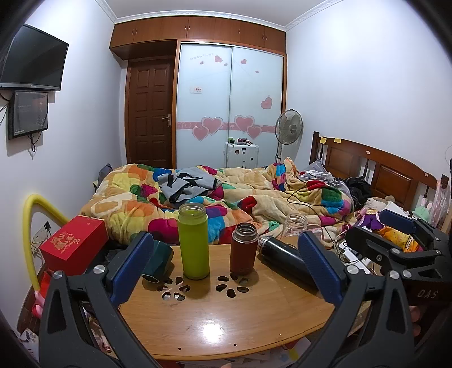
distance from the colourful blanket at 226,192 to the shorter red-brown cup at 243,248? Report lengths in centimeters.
Roughly 62.6 centimeters.

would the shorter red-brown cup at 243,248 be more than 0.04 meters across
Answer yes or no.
yes

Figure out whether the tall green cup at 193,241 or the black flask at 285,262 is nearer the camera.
The closer one is the tall green cup.

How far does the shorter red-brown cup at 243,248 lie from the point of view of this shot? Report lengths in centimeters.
That's 36.1 centimeters.

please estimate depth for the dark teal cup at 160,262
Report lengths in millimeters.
Looks like 347 millimeters.

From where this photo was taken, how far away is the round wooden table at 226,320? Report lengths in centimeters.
Approximately 26.5 centimeters.

